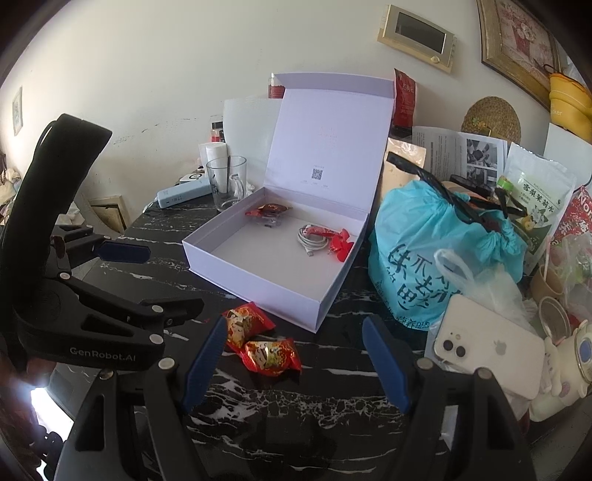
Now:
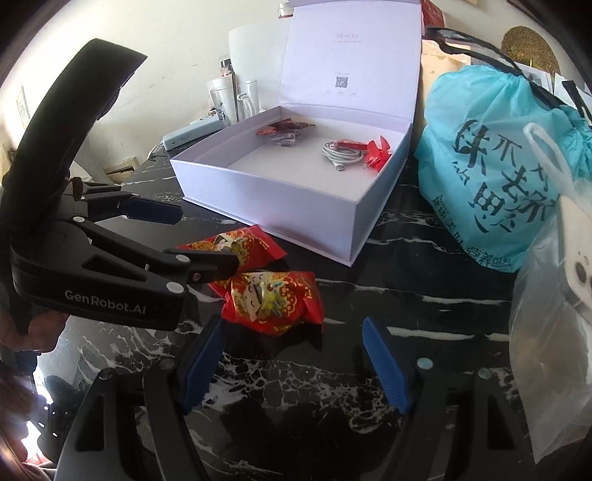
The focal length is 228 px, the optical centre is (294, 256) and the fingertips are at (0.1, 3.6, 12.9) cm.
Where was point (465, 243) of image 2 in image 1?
[395, 314]
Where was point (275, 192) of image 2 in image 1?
[264, 284]
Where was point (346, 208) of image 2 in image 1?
[314, 304]
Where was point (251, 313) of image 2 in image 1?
[260, 365]
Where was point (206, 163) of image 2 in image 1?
[209, 251]
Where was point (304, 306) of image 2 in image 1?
[290, 360]
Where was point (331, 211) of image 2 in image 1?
[303, 302]
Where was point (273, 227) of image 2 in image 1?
[263, 304]
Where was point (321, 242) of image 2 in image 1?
[296, 317]
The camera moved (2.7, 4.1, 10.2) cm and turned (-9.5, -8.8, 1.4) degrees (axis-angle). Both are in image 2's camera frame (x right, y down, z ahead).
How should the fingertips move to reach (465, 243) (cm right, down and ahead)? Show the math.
Same point in image 1: (395, 314)
Lens distortion: too large to triangulate
Depth by eye ~ 15.7 cm
Right of the camera ~ 14.9 cm
Down from the camera ~ -1.1 cm
Offset = (right, down, depth) - fingertips = (14.9, -1.1, 15.7) - (0.1, 3.6, 12.9) = (14.8, -4.7, 2.8) cm
Would the fingertips close on that exact spot? no
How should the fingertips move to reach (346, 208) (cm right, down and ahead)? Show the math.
Same point in image 1: (314, 304)
Lens distortion: too large to triangulate
Depth by eye ~ 13.6 cm
Right of the camera ~ 3.2 cm
Down from the camera ~ -3.0 cm
Offset = (right, down, depth) - fingertips = (3.2, -3.0, 13.6) - (0.1, 3.6, 12.9) = (3.1, -6.6, 0.7) cm
Would the fingertips close on that exact spot? no
